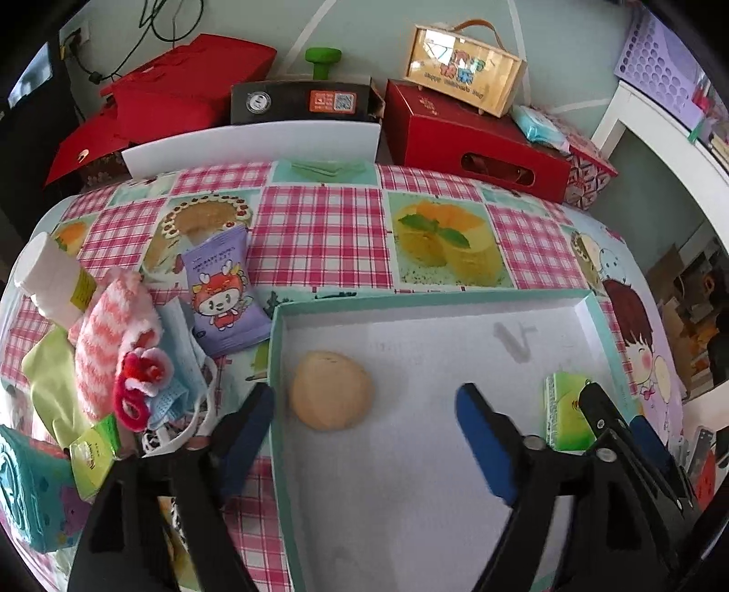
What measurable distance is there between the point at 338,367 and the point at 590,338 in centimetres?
24.8

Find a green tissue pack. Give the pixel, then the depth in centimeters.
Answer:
(564, 410), 15.5 centimeters

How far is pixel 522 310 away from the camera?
0.218 meters

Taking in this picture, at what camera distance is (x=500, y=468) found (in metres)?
0.064

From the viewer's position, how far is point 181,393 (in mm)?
130

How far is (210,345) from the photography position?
17.0 cm

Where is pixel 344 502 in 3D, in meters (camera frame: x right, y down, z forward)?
(-0.011, 0.113, 0.139)

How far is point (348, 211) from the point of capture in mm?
253

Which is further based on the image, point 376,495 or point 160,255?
point 160,255

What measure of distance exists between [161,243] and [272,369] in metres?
0.190

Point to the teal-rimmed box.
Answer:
[455,298]

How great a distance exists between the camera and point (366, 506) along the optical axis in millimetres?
139

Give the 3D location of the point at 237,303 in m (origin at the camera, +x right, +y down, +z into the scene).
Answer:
(-0.086, -0.006, 0.178)

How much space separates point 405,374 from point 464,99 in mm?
485

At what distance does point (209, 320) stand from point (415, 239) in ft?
0.607

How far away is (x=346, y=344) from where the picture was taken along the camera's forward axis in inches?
7.44

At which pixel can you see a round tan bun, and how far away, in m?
(331, 390), 0.156 m

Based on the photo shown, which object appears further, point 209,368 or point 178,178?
point 178,178

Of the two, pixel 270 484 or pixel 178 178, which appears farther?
pixel 178 178

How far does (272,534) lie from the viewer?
125 mm

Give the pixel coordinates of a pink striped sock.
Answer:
(114, 327)
